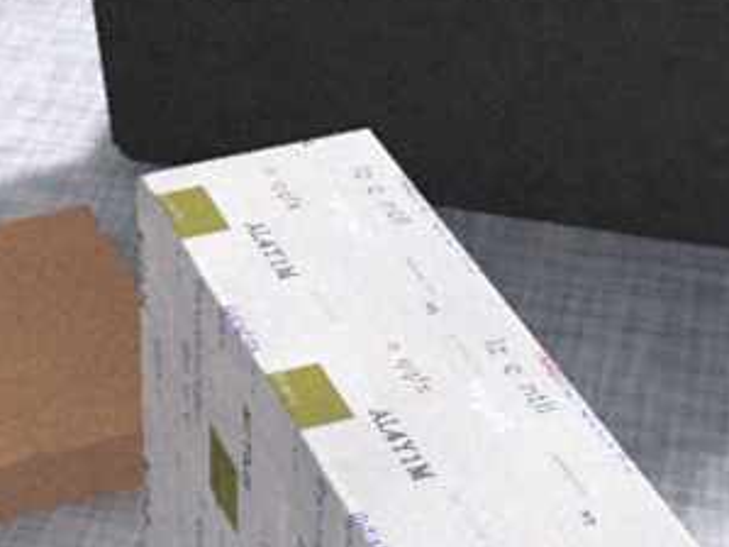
**Question:** How far is pixel <164, 94> away from pixel <440, 64>, in centimeters? No need to be exact.
**Answer:** 11 cm.

**Question:** What's the camera's distance to pixel <64, 147>, in centimeters? No need to be exact.
**Answer:** 91 cm.

**Question:** Check whether the distance from the camera to pixel <588, 35> exceeds 100 cm.
**Answer:** Nope.

**Question:** Which of these is closer to the viewer: pixel <149, 98> or pixel <313, 416>?
**Answer:** Pixel <313, 416>.

**Question:** From this vantage point, how far off is pixel <301, 372>, in centimeters? No need to be exact.
**Answer:** 48 cm.

**Question:** I'm wondering how far pixel <588, 35> is from pixel <64, 147>. In centimeters, please. No need to be exact.
**Answer:** 23 cm.

